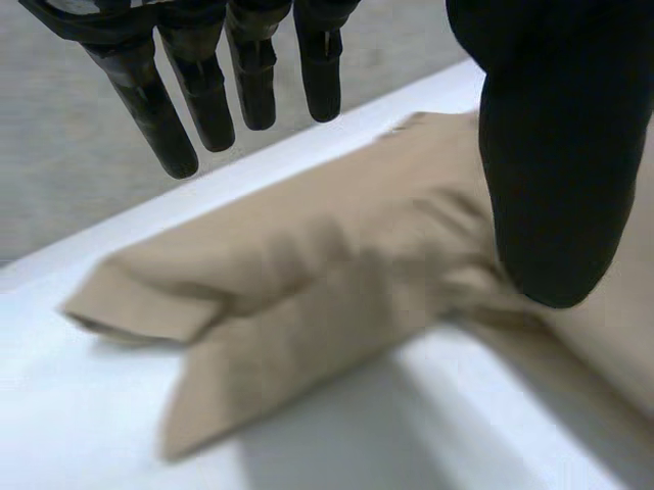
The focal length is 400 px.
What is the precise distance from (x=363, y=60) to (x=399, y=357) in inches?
26.04

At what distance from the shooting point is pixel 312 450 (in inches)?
7.28

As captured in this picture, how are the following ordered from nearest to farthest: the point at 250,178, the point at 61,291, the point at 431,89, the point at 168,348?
the point at 168,348
the point at 61,291
the point at 250,178
the point at 431,89

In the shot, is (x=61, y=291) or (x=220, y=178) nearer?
(x=61, y=291)

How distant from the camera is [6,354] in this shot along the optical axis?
14.44 inches

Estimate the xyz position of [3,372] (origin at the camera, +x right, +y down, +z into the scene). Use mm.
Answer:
(-279, 107, 342)

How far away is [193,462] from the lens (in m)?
0.199

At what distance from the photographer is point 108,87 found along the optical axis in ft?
2.020

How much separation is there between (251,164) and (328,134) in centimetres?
13.5

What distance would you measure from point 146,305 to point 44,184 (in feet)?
1.659

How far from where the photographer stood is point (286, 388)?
0.218 meters

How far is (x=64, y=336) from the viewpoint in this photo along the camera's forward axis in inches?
14.09

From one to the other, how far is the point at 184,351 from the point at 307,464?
13.5 centimetres

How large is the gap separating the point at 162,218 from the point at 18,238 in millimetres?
286

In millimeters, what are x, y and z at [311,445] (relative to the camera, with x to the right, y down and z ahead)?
(-8, 93, 187)

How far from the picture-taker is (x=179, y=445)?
0.692ft

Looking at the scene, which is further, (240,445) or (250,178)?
(250,178)

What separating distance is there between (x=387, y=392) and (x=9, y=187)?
69.4 cm

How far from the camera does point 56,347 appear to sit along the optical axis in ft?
1.138

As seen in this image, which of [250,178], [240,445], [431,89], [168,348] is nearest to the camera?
[240,445]

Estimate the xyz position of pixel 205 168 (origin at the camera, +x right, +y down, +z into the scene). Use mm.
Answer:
(-217, -142, 712)

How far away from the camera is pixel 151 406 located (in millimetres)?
242

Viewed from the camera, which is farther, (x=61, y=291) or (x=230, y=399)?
(x=61, y=291)
